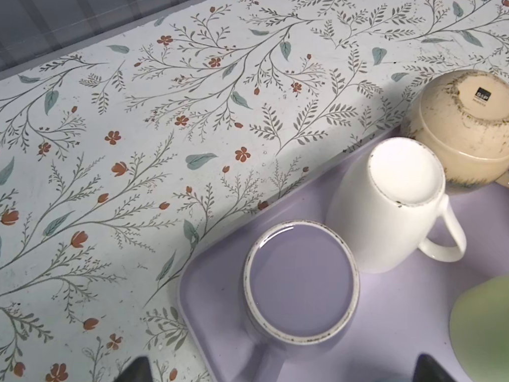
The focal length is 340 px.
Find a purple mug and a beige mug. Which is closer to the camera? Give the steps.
Purple mug: at (299, 275), depth ≈ 21.5 cm
Beige mug: at (465, 117), depth ≈ 26.9 cm
Compare the depths: 21.5 < 26.9
Closer to the camera: purple mug
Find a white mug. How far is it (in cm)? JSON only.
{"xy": [388, 204], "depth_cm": 22.0}
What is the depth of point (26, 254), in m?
0.30
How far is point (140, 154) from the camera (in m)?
0.35
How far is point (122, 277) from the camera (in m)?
0.30
